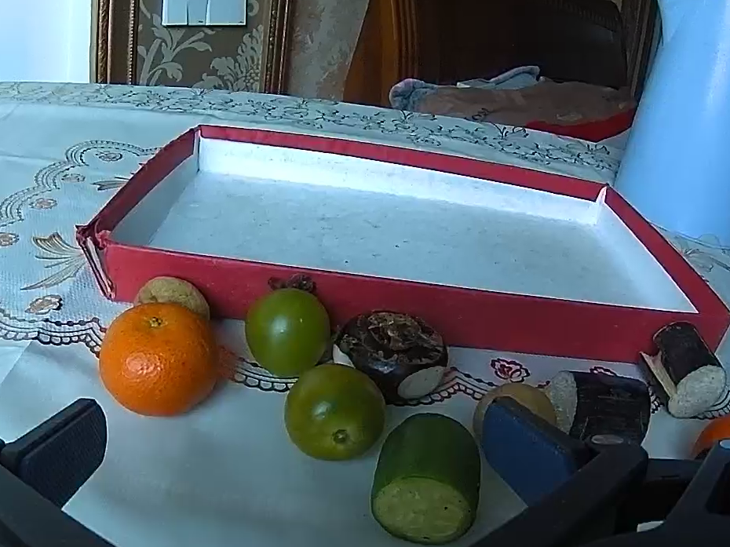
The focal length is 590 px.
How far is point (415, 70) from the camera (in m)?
1.281
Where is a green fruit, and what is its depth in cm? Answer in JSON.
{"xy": [334, 407], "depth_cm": 18.4}
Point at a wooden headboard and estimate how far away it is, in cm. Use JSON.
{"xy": [457, 7], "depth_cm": 137.0}
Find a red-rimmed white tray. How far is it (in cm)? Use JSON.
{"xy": [513, 259], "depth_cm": 34.5}
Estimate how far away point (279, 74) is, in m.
1.158
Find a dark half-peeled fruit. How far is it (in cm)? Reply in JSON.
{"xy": [400, 351], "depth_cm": 22.0}
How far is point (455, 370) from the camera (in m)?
0.247
